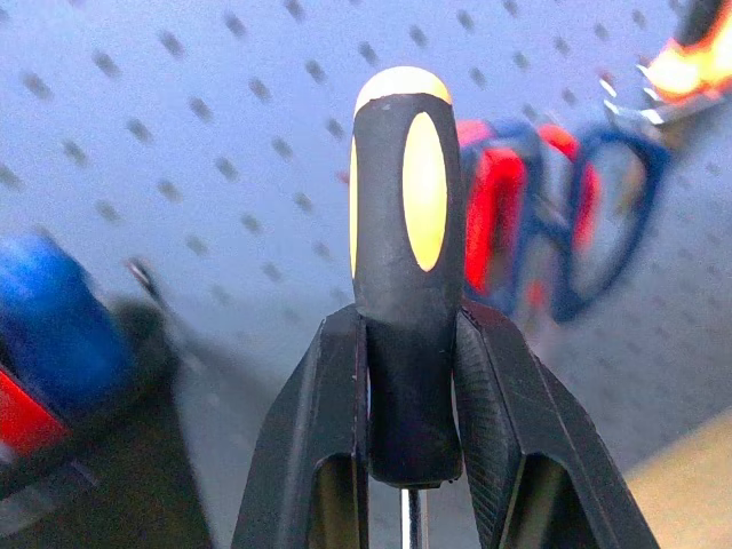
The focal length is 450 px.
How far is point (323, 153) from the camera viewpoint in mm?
214

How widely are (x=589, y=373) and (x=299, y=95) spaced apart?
28.3 centimetres

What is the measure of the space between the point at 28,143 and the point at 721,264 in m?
0.444

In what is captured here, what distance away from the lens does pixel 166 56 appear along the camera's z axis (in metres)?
0.185

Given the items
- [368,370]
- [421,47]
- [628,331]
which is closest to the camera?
[368,370]

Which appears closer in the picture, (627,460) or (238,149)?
(238,149)

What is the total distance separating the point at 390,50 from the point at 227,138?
3.43 inches

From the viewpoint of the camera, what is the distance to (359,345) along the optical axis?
0.263 feet

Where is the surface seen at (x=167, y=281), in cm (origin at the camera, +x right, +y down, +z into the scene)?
(-9.3, 0.2, 21.0)

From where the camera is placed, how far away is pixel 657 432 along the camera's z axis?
34.7 centimetres

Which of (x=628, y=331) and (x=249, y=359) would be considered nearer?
(x=249, y=359)

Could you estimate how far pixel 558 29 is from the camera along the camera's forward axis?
23.5 centimetres

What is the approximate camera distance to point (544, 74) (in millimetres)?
239

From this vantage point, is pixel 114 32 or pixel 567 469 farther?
pixel 114 32

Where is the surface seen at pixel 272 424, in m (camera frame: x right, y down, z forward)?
(-0.014, 0.022, 0.067)

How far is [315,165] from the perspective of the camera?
21.4 centimetres

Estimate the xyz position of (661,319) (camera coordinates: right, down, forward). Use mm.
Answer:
(228, 33, 339)

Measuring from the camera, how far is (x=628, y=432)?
35.2 cm

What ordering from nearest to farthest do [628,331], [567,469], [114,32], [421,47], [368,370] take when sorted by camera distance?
[567,469] → [368,370] → [114,32] → [421,47] → [628,331]

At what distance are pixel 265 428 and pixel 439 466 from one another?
4.0cm

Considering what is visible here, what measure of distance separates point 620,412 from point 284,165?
1.073 ft

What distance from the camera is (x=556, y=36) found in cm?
23.5

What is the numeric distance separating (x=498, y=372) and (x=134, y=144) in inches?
7.25
